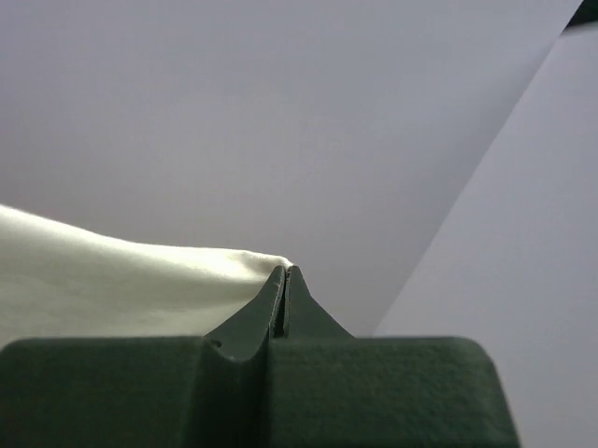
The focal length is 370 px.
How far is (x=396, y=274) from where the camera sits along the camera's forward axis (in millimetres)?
800

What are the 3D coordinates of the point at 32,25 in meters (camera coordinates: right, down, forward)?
(-0.486, -0.362, 0.655)

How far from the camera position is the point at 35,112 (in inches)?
28.06

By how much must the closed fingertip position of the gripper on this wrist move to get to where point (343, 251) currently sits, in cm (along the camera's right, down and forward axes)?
(9.6, 3.5, 63.9)

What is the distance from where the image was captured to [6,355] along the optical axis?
0.034m

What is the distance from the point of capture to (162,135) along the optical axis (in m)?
0.717

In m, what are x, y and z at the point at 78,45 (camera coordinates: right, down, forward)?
(-0.409, -0.331, 0.663)

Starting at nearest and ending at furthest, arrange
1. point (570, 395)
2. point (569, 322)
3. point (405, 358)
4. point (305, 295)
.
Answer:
point (405, 358), point (305, 295), point (570, 395), point (569, 322)

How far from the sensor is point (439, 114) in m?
0.675

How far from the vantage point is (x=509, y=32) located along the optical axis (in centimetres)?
61.9

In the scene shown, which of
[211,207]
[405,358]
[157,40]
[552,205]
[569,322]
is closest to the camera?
[405,358]

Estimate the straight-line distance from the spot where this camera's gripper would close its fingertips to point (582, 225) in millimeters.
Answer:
457

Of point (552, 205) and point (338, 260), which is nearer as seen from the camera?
point (552, 205)

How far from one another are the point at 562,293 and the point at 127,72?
0.774 metres

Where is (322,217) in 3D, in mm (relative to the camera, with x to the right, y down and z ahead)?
(44, -19, 761)

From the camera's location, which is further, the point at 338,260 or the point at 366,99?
the point at 338,260

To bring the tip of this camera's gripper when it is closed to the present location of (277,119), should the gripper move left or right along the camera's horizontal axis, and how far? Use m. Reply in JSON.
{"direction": "left", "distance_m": 0.039}

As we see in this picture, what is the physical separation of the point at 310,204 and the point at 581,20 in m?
0.549

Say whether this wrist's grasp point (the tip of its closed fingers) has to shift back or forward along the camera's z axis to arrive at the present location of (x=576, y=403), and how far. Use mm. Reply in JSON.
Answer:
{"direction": "forward", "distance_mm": 221}

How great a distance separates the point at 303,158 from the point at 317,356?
701 millimetres

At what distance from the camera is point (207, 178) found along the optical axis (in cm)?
74.5

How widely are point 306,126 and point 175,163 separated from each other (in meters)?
0.273

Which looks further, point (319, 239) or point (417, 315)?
point (319, 239)

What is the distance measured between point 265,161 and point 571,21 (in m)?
0.576

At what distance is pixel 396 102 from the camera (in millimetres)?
672

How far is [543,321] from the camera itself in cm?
44.1

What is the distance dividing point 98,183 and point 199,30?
37.4 centimetres
